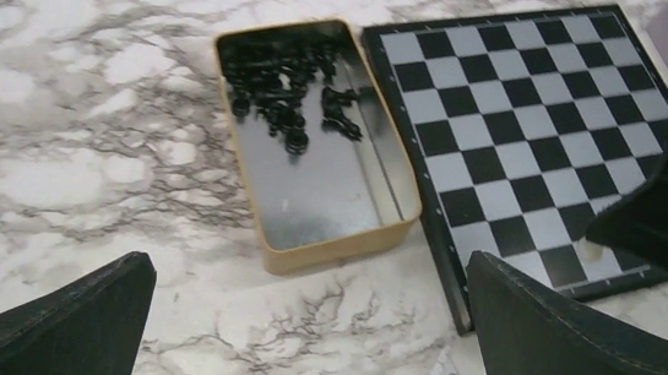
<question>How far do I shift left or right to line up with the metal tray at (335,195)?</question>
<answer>Best guess: 9mm to the right.</answer>
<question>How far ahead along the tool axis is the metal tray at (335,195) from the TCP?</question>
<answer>192mm.</answer>
